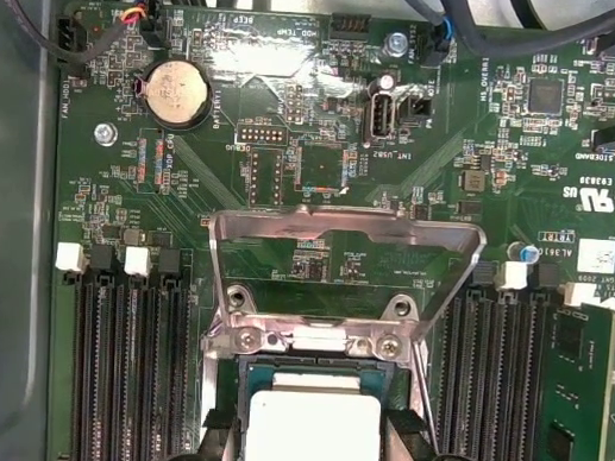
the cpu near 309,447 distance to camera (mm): 153
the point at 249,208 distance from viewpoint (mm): 161
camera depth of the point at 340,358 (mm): 158
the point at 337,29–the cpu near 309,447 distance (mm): 138
